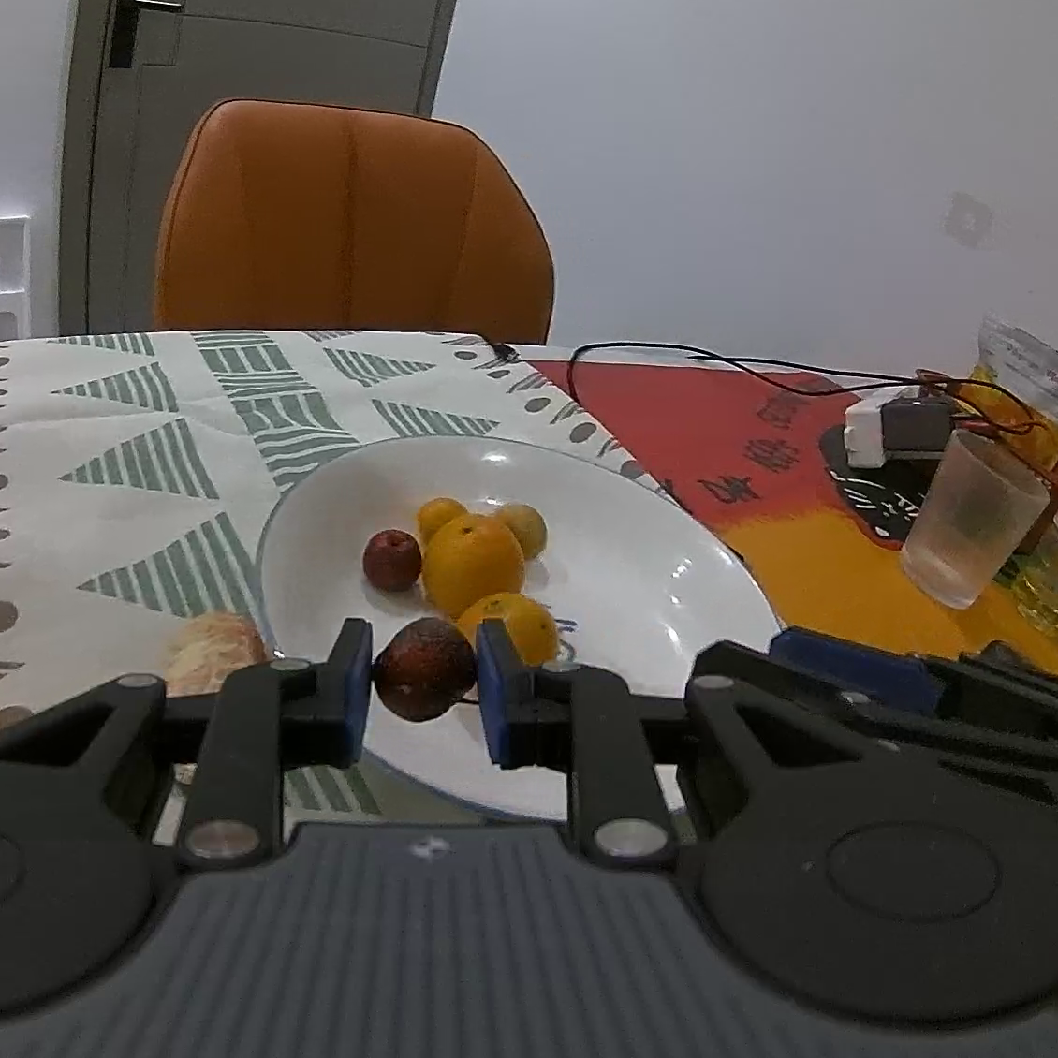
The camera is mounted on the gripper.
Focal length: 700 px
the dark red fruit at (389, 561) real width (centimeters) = 2.4
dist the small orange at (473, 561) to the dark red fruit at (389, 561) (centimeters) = 3.5
